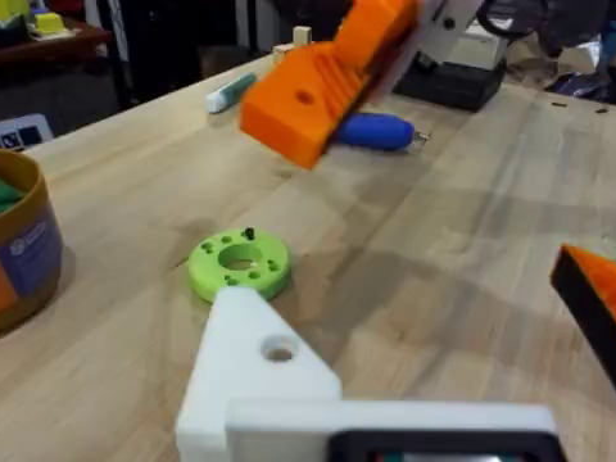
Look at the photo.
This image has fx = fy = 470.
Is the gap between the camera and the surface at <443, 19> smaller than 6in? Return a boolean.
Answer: false
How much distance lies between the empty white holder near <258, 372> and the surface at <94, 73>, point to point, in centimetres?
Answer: Measured point to point, the empty white holder near <258, 372> and the surface at <94, 73> are 388.9cm apart.
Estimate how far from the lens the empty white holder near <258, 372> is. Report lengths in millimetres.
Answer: Looking through the camera, the empty white holder near <258, 372> is about 126mm away.
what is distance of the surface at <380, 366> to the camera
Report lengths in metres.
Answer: The distance between the lens and the surface at <380, 366> is 0.346m.
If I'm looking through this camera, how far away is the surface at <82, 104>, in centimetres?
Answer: The depth of the surface at <82, 104> is 301.3cm.
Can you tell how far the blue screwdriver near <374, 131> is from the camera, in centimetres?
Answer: The estimated depth of the blue screwdriver near <374, 131> from the camera is 61.6cm.
